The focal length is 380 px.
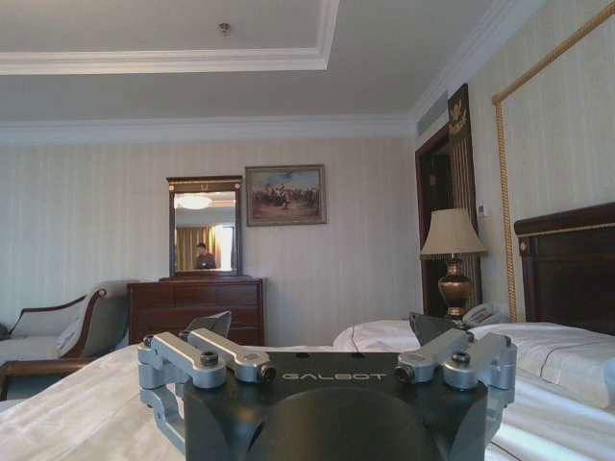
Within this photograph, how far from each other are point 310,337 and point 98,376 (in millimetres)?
2524

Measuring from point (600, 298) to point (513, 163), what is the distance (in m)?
0.92

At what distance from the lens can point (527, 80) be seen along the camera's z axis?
202.1cm

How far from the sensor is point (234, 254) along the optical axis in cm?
366.2

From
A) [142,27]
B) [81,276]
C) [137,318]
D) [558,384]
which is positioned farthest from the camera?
[81,276]

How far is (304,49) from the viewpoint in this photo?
9.290 ft

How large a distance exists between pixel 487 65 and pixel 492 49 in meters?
0.10

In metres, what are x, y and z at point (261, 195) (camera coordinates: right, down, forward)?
(-0.409, -0.380, 3.768)

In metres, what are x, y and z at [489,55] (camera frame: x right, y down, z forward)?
(1.194, -1.142, 2.390)

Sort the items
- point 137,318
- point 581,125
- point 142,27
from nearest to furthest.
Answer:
point 581,125, point 142,27, point 137,318

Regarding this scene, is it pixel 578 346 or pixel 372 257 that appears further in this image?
pixel 372 257

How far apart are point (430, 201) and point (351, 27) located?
1.88m

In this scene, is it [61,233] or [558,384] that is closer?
[558,384]

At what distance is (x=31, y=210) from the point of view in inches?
144.87

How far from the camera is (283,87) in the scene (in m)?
3.18

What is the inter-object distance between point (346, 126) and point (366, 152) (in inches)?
13.37

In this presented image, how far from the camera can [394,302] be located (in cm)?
372.0

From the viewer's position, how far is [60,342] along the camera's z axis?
3.00 metres

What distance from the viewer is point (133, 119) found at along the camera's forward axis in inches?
144.65

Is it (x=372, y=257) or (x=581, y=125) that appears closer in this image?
(x=581, y=125)

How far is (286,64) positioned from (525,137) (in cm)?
173.6

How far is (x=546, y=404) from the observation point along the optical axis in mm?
713

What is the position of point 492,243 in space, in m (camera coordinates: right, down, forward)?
(1.215, 0.064, 2.406)
